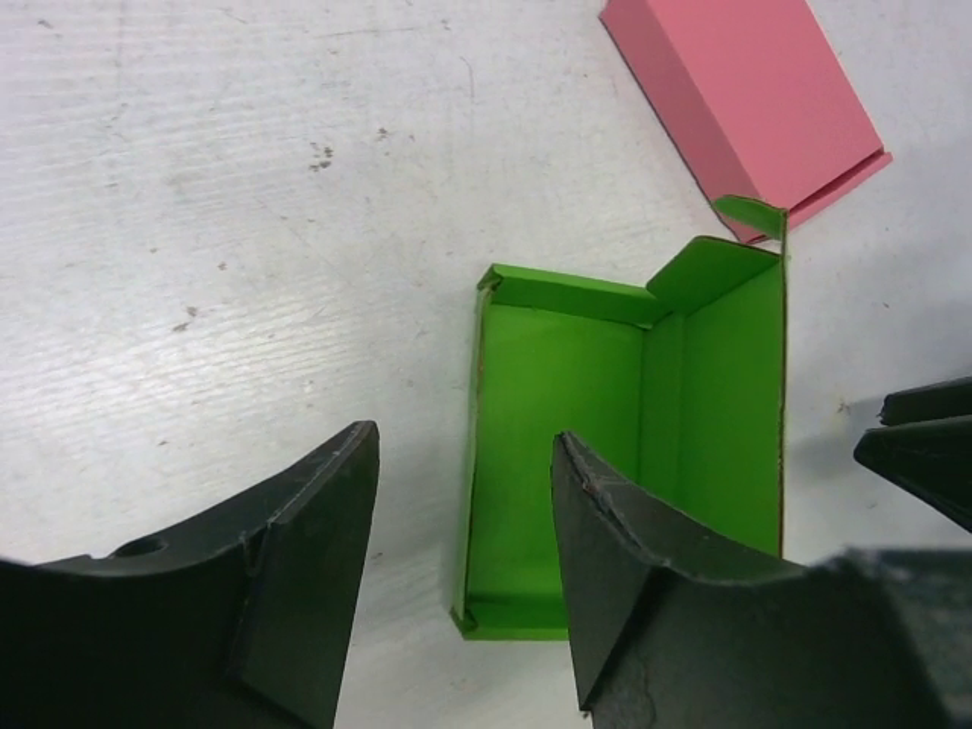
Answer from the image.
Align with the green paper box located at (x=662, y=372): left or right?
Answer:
Right.
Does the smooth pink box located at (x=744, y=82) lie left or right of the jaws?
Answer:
That's right.
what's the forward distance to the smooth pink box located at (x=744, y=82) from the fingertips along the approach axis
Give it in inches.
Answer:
The smooth pink box located at (x=744, y=82) is 7.1 in ahead.
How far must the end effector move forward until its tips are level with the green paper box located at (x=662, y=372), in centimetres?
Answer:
About 7.1 cm along the axis.
